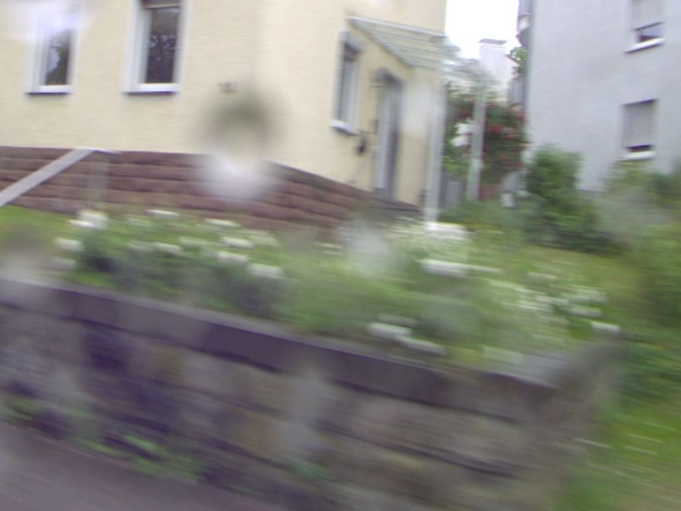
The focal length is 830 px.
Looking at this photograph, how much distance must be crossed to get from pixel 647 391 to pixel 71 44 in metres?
9.66

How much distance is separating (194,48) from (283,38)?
122cm

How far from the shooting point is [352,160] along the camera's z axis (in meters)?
13.9

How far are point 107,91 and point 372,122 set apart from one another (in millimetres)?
5008

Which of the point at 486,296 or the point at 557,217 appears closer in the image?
the point at 486,296

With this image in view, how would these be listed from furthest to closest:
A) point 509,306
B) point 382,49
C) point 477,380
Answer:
point 382,49 → point 509,306 → point 477,380

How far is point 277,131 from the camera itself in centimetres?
1125

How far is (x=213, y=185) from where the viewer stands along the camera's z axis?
10.8m

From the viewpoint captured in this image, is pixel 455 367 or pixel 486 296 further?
pixel 486 296

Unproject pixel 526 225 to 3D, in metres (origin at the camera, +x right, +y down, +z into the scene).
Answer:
(3.09, -0.53, 15.29)

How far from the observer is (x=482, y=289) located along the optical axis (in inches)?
173

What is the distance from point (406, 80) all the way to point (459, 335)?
40.5 feet

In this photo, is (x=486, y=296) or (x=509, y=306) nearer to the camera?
(x=486, y=296)

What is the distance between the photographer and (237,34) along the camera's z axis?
1071 cm

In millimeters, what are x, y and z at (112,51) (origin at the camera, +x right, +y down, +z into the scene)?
(-3263, -2833, 11465)

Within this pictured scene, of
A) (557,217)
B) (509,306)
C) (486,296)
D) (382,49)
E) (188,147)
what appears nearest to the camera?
(486,296)

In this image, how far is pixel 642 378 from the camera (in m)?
8.48

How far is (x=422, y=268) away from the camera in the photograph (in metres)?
4.65

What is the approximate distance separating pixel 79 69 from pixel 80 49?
0.28 meters

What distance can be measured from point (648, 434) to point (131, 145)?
7.31m

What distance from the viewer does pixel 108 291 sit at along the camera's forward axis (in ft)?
15.9

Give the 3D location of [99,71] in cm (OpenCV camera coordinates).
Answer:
(-348, -257, 1154)

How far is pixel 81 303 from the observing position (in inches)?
181
